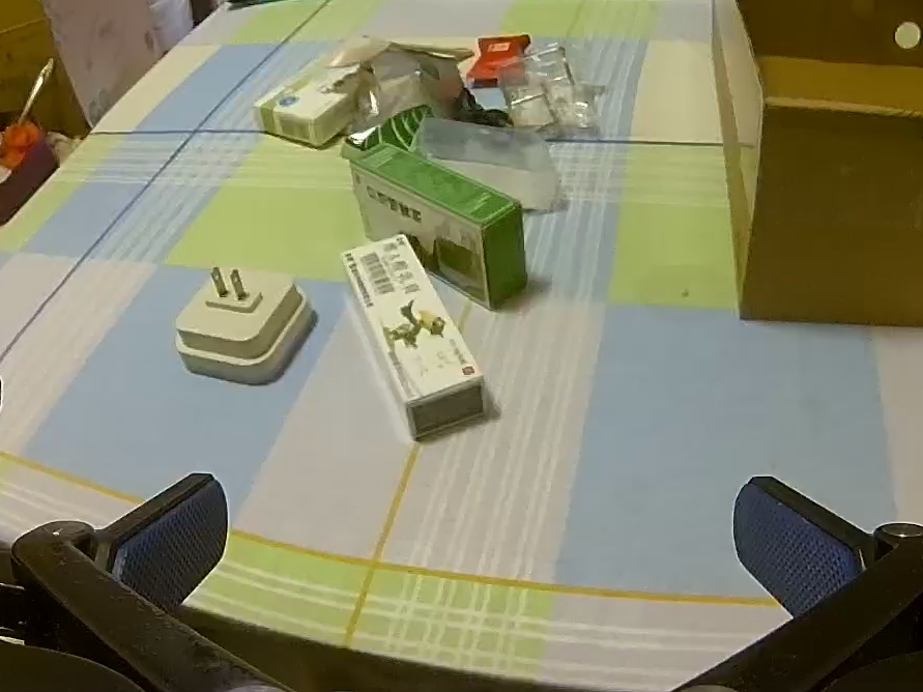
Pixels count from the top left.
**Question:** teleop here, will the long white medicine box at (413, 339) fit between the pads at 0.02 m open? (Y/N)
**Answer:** N

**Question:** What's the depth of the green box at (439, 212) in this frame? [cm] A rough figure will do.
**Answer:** The camera is 41 cm from the green box at (439, 212).

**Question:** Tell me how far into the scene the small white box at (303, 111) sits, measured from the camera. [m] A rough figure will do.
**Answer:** The camera is 0.58 m from the small white box at (303, 111).

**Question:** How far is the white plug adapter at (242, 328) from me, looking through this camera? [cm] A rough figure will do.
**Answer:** Roughly 39 cm.

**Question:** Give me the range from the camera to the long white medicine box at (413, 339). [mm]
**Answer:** The long white medicine box at (413, 339) sits about 374 mm away.

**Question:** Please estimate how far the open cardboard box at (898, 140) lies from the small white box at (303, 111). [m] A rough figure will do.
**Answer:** Around 0.43 m, point to point.

